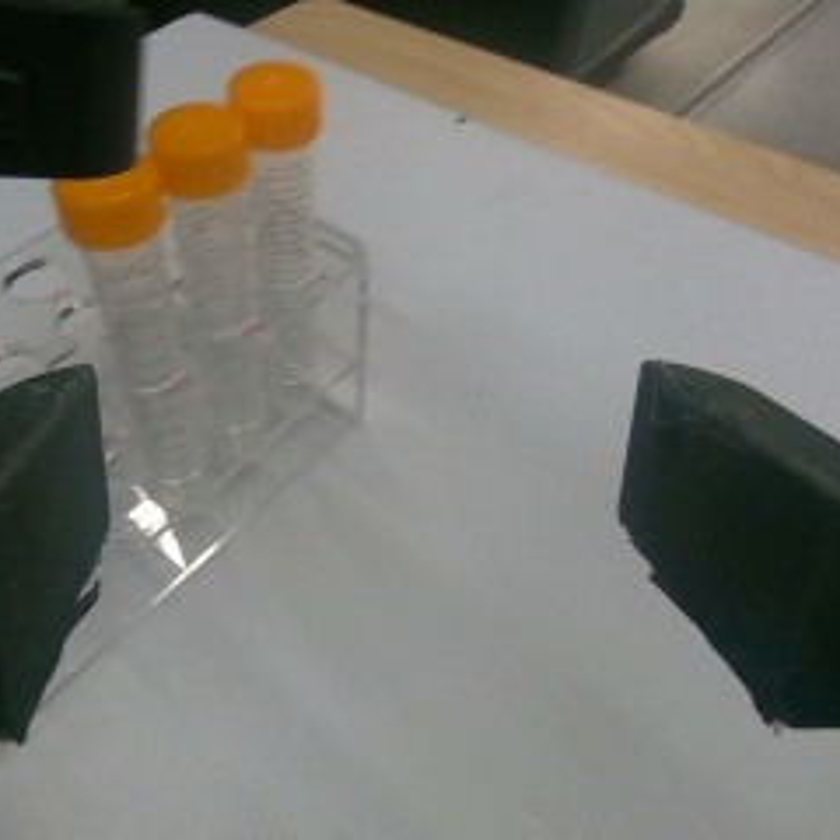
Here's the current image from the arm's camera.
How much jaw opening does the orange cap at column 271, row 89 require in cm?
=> 2
